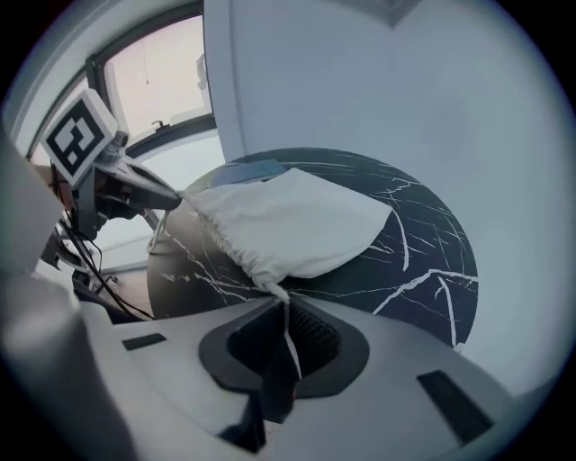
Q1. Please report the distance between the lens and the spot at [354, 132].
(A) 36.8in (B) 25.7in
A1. B

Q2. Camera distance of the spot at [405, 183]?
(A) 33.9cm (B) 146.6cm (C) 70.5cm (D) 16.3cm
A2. A

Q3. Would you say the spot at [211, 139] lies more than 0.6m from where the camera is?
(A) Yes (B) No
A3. A

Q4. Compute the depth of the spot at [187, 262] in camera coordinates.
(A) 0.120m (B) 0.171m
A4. B

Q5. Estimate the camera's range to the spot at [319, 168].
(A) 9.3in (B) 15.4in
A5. B

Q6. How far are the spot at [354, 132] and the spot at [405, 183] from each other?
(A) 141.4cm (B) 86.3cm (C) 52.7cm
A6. C

